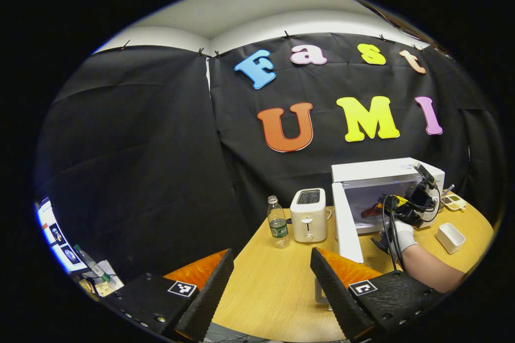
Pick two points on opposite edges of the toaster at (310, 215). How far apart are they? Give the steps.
True size ≈ 11.2 cm
Edges: (291, 217), (326, 214)
Apparent size = √((326 − 291)² + (217 − 214)²) = 35 px
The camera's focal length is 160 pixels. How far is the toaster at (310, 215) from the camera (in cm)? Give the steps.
Depth = focal length × true size ÷ apparent size = 160 × 11.2 ÷ 35 = 51.2 cm
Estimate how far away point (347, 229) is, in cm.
21.7
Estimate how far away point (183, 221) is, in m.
0.667
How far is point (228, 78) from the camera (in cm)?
76.5
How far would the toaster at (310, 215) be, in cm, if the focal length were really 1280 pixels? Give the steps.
Depth = focal length × true size ÷ apparent size = 1280 × 11.2 ÷ 35 = 409.6 cm
